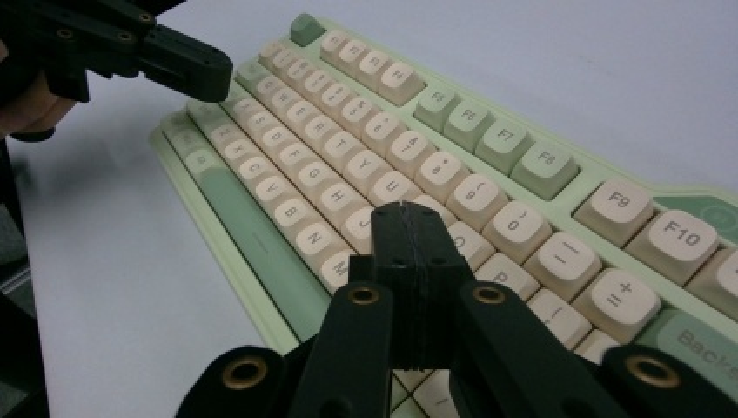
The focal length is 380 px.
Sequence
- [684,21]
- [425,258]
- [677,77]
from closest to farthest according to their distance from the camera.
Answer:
[425,258]
[677,77]
[684,21]

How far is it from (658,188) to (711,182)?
0.174 feet

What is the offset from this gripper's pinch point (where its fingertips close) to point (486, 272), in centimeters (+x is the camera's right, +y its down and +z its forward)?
(3.1, 1.5, 1.6)

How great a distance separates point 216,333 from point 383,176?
10.3 cm

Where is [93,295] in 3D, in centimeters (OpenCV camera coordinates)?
(-14.6, 4.6, 20.0)

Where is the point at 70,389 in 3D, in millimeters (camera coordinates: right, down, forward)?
(-135, 82, 170)

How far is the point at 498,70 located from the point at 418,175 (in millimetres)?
120

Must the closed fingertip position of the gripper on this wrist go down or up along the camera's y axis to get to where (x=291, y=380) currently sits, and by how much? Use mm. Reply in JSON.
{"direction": "down", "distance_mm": 19}

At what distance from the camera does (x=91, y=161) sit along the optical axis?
0.896 ft

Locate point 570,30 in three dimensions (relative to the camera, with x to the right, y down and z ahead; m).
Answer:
(0.129, -0.114, 0.240)

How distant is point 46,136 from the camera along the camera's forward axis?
0.23m

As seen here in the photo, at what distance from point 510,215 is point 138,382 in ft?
0.56

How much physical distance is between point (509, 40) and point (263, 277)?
216 mm

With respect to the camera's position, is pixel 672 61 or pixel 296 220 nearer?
pixel 296 220

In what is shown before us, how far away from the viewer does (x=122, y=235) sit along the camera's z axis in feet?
0.72

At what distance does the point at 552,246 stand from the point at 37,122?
27.6 centimetres

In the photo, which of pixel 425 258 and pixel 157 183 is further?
pixel 157 183

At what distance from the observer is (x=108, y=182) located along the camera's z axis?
254 mm

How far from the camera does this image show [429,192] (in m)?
0.15

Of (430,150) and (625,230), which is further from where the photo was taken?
(430,150)

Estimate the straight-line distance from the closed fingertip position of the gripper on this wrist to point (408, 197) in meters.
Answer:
0.04

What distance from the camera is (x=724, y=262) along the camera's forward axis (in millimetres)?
106

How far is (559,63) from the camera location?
0.23 metres

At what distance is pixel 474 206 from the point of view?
141mm

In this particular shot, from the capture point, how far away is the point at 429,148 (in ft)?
0.53

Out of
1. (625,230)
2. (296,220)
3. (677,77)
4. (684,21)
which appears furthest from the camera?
(684,21)

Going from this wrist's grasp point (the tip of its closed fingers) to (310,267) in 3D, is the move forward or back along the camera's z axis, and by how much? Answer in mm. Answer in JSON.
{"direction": "forward", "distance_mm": 38}
